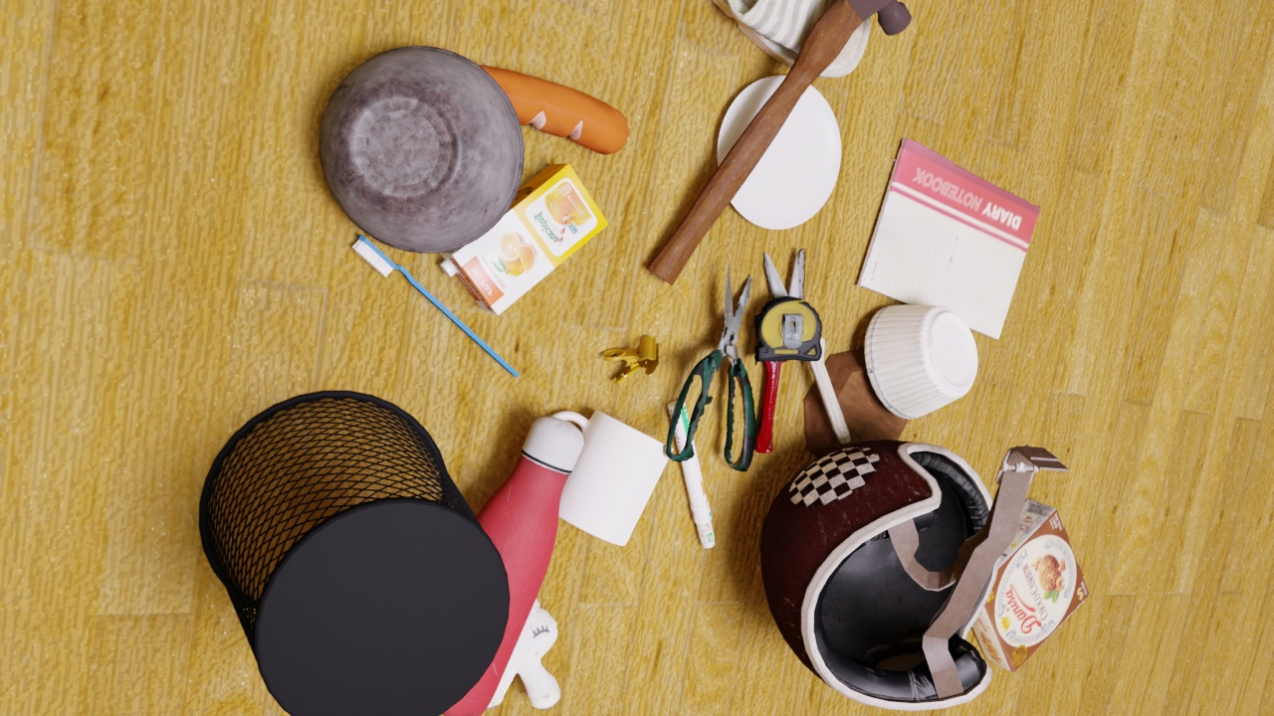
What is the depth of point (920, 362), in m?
0.857
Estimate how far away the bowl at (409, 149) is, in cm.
62.4
